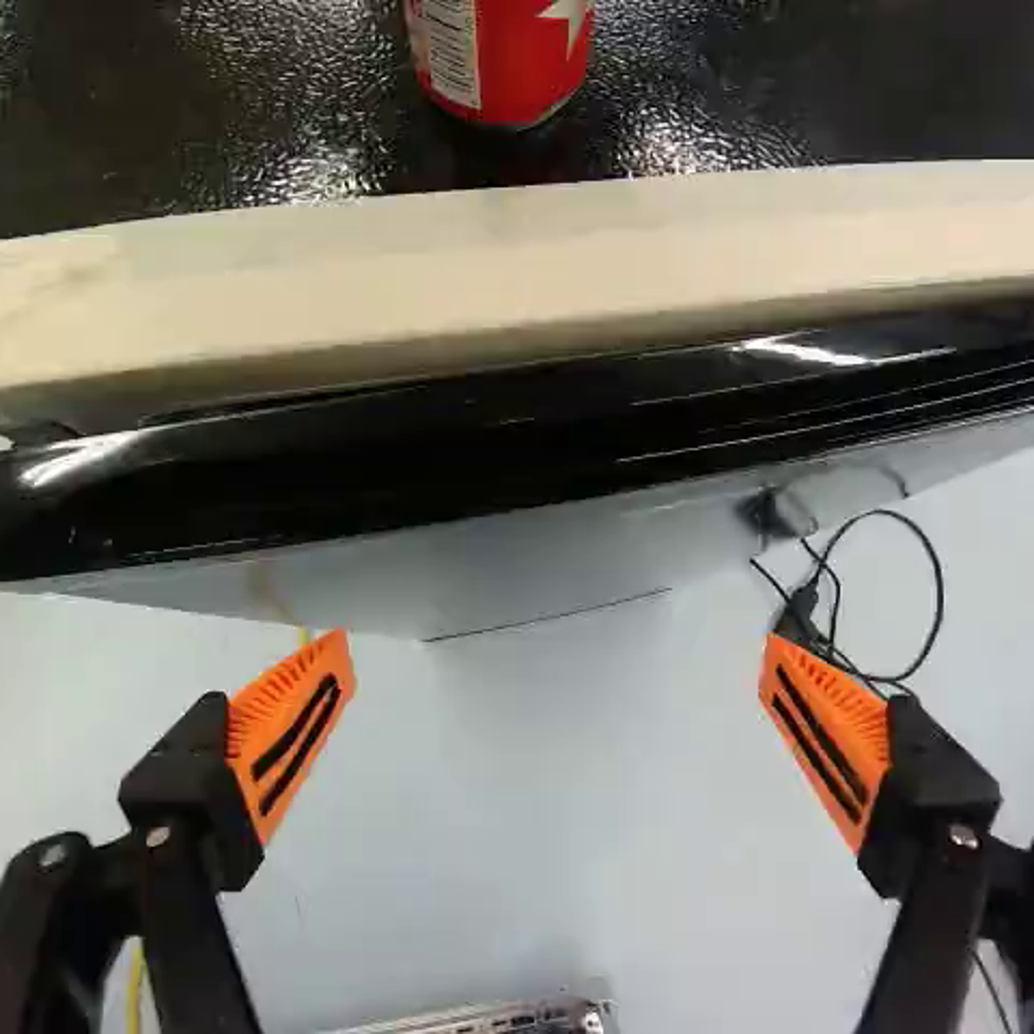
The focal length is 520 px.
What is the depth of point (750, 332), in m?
0.179
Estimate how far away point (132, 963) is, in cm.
75.1
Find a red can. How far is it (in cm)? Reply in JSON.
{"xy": [502, 54], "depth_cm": 14.7}
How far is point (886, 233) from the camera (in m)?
0.176
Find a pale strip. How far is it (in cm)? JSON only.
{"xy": [556, 272], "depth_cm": 16.1}
